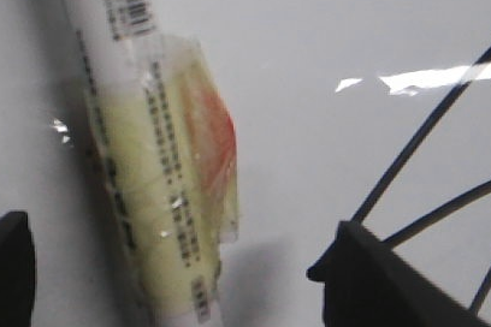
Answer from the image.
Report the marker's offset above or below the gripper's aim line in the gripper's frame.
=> Up by 3.1 cm.
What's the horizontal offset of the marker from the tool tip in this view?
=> Left by 0.3 cm.
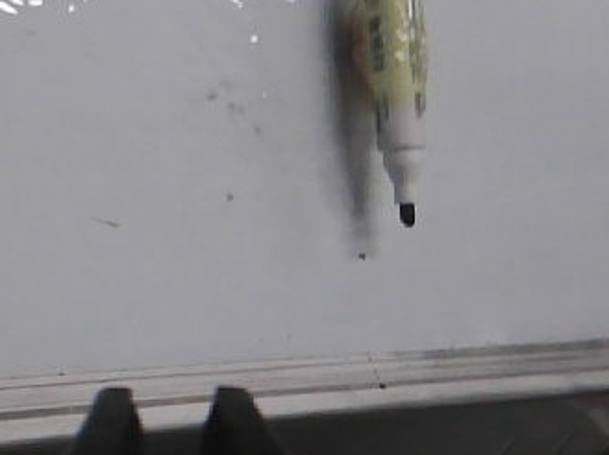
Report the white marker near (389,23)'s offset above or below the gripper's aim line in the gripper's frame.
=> Up by 2.1 cm.
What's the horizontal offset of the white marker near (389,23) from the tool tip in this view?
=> Right by 7.1 cm.
